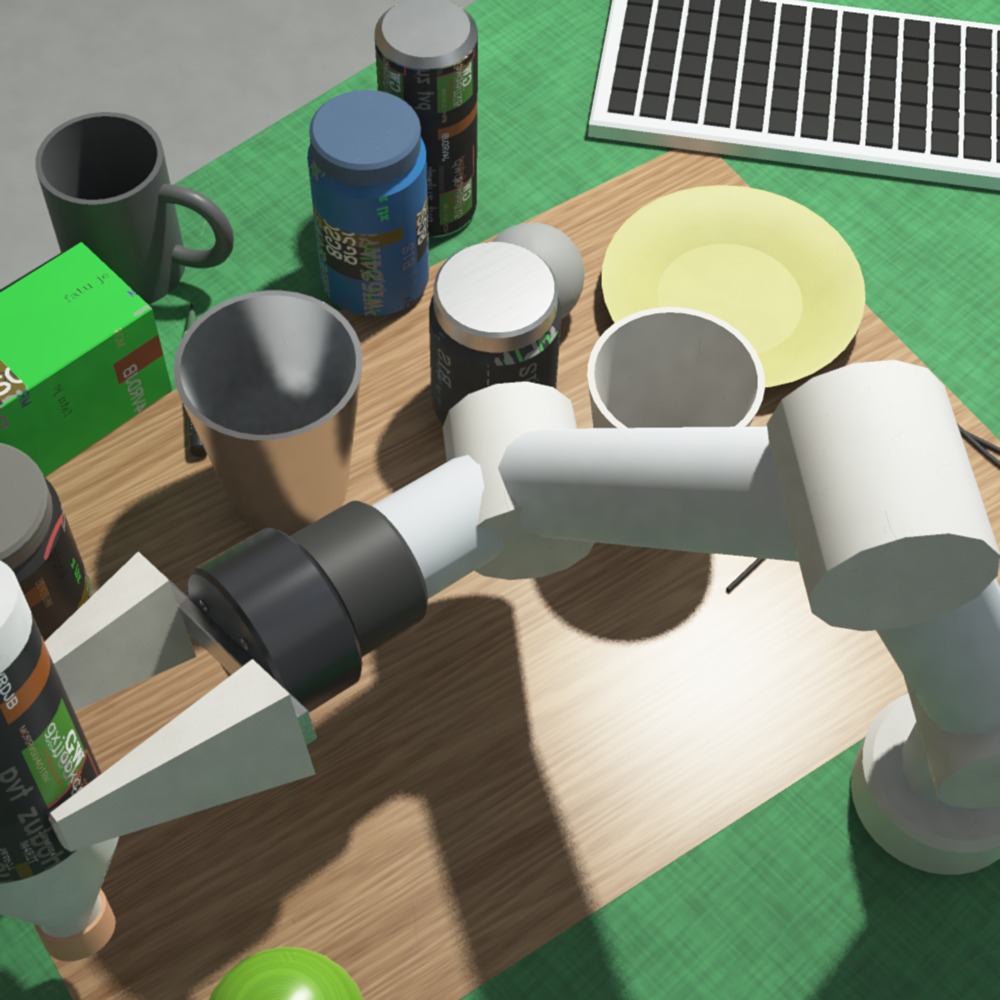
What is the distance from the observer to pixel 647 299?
0.922m

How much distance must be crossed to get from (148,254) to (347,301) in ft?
0.356

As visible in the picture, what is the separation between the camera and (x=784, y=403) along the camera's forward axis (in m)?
0.545

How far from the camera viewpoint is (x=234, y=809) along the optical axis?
2.508 feet

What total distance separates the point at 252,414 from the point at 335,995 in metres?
0.310

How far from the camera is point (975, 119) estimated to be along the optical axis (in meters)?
0.989

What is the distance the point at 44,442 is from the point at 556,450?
11.77 inches

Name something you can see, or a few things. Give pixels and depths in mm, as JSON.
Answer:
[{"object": "bottle", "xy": [40, 785], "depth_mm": 609}]

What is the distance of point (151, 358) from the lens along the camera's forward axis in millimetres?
860

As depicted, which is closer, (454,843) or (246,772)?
(246,772)

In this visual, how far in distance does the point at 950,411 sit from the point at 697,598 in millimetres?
300

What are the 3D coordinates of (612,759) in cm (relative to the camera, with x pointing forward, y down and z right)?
(78.1, 12.1, 5.2)

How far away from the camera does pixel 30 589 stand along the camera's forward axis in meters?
0.747

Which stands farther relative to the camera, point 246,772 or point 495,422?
point 495,422

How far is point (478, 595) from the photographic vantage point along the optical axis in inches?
32.58

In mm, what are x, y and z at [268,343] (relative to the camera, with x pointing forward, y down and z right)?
(819, -77, -113)

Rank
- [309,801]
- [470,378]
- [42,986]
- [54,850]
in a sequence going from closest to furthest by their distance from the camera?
[54,850], [42,986], [309,801], [470,378]

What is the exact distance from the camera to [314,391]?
2.758 feet
